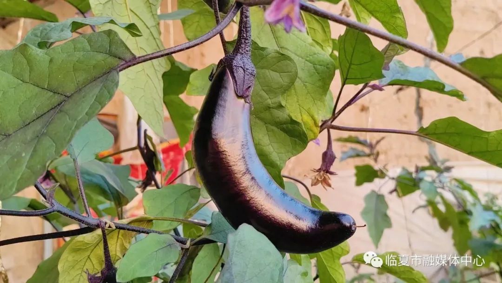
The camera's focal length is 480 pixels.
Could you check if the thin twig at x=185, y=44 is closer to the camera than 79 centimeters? yep
